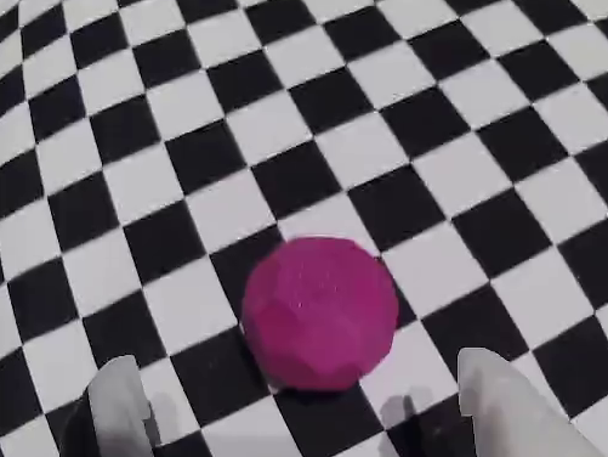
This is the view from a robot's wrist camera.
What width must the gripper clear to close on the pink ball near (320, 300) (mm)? Probably around 32 millimetres.
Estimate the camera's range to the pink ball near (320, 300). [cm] 13.1 centimetres, roughly.
